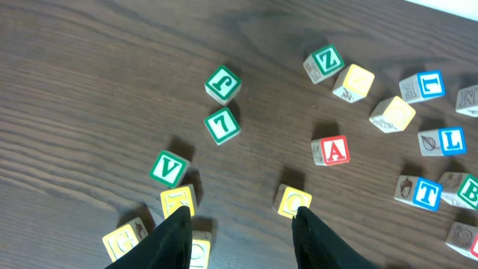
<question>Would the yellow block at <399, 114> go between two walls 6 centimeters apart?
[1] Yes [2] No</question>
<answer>1</answer>
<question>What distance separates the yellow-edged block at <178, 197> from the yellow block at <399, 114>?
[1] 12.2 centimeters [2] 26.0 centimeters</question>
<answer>2</answer>
